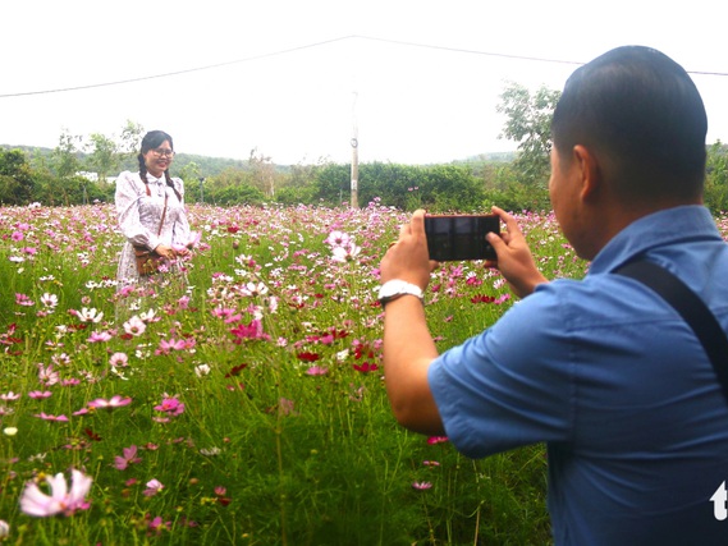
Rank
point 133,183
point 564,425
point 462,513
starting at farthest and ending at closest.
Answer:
1. point 133,183
2. point 462,513
3. point 564,425

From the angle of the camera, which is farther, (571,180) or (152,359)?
(152,359)

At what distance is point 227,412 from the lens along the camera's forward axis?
2.04m

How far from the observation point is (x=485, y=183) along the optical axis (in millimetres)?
22624

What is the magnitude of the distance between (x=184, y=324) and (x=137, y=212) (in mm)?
1600

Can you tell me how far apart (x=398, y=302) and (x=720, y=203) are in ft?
54.1

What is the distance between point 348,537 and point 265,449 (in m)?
0.35

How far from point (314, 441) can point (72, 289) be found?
393cm

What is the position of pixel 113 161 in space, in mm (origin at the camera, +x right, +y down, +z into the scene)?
(-18721, -8335, 49635)

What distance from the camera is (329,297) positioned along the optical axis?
9.90ft

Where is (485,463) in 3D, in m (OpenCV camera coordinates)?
(0.42, 0.66, 2.20)

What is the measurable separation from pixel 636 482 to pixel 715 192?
17.4m

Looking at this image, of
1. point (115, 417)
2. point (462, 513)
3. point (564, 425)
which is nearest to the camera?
point (564, 425)

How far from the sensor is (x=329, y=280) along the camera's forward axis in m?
3.93

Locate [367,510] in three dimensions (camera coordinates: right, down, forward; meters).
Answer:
(0.01, 0.61, 1.65)

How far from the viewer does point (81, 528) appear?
1443mm

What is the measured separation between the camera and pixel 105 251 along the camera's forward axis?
6048 millimetres

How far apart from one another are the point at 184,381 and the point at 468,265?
257 cm

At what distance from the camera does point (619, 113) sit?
0.93m

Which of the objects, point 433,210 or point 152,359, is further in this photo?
point 433,210

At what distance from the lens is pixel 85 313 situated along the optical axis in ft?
8.68

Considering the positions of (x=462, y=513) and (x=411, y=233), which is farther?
(x=462, y=513)

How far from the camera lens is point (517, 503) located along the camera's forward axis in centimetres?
207
